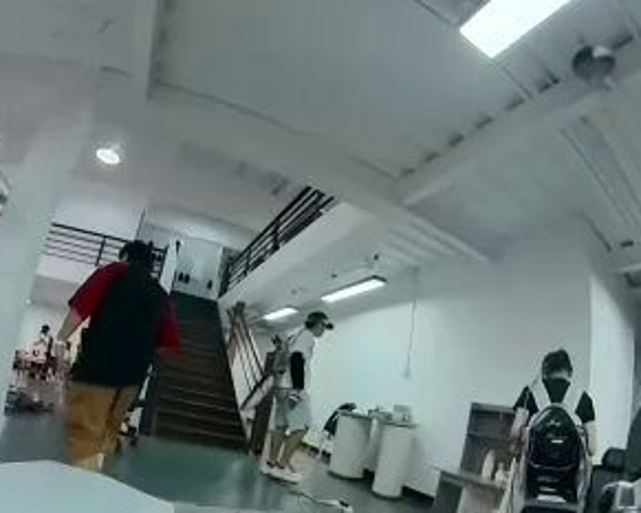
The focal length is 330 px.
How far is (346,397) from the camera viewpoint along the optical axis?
13.852 ft

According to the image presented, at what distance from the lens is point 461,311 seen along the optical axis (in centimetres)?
343.4

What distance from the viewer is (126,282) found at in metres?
1.51

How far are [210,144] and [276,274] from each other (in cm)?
255.8

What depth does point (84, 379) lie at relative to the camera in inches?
49.07

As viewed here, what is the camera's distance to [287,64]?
6.527 feet

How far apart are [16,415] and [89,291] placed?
226.1 cm

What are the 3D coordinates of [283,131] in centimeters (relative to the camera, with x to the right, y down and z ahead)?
(-23.5, -89.1, 243.3)

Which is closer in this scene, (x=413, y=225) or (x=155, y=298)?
(x=155, y=298)

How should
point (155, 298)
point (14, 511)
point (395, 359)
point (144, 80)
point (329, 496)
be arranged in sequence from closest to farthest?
point (14, 511)
point (155, 298)
point (144, 80)
point (329, 496)
point (395, 359)

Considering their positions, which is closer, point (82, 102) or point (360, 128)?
point (82, 102)

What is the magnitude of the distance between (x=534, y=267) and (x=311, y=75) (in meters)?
2.39

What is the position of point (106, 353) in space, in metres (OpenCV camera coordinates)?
(-1.015, 0.423, 1.335)

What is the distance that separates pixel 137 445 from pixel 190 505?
1259 mm

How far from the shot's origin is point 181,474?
6.362 feet

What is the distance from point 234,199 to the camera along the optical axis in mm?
7991

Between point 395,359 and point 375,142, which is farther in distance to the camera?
point 395,359

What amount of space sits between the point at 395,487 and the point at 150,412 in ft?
8.69

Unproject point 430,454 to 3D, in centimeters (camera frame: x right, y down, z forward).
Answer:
(117.7, 183.4, 292.4)

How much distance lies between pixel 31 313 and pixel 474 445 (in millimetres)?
7974

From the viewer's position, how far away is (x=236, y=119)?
2.29 meters

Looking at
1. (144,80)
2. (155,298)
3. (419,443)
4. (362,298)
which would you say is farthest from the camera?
(362,298)

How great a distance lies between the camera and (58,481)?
0.59 meters
